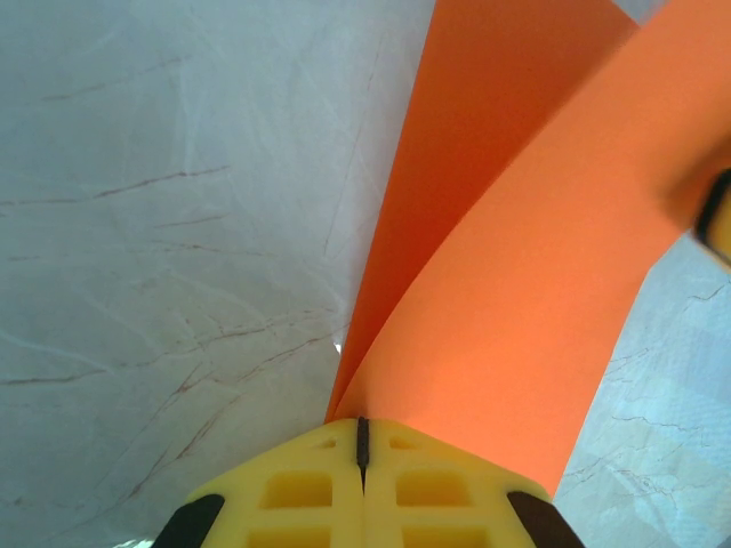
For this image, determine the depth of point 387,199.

3.1 in

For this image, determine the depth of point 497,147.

3.5 in

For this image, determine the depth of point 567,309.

4.7 in

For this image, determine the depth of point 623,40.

3.9 in

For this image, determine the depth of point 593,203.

4.4 in

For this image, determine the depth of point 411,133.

3.1 in

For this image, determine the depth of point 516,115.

3.5 in

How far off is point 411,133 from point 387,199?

0.5 in

